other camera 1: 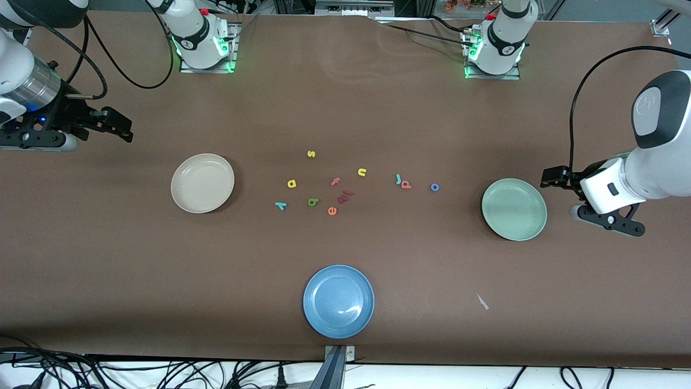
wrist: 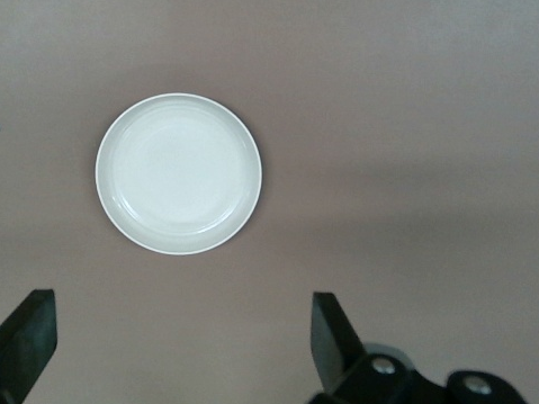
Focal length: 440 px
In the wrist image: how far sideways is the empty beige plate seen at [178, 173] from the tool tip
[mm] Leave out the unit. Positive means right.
-33
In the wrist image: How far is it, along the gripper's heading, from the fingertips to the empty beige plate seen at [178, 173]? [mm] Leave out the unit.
377
